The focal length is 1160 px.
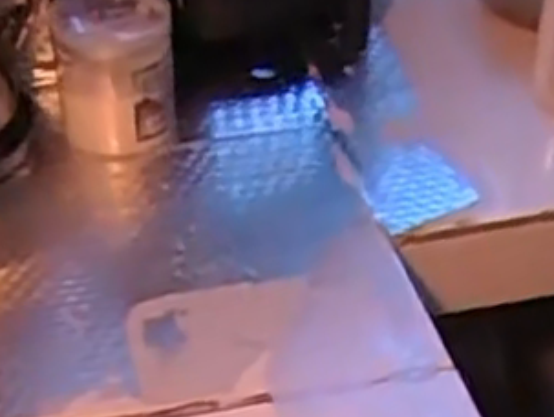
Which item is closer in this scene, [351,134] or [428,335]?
[428,335]

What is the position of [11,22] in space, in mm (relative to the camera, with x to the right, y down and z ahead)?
(-195, -137, 838)

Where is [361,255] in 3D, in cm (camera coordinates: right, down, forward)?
(5.3, 3.0, 74.5)

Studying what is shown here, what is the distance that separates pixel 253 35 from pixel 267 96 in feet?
0.170

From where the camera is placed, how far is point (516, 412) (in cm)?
101.4

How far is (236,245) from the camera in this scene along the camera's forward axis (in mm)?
742

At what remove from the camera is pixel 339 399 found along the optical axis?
0.645 meters

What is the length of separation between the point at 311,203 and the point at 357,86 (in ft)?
0.464

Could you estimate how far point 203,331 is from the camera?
68.5 centimetres

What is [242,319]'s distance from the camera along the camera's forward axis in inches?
27.31

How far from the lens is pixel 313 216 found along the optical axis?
0.774 meters

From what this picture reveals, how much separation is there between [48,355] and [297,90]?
31.4 centimetres

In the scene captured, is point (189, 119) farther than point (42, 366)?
Yes

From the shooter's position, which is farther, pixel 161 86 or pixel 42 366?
pixel 161 86

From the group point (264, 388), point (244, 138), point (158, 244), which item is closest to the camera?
point (264, 388)

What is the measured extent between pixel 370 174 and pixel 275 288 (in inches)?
5.37

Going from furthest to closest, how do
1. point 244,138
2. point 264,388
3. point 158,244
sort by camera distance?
point 244,138
point 158,244
point 264,388

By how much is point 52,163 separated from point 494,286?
0.315 m

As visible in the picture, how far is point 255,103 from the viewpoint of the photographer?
87.1 cm

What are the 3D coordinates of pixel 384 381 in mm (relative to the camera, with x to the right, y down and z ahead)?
(60, 97, 654)

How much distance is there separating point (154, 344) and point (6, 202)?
170mm

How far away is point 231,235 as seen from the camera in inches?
29.48

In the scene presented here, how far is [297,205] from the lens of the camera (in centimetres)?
78.5
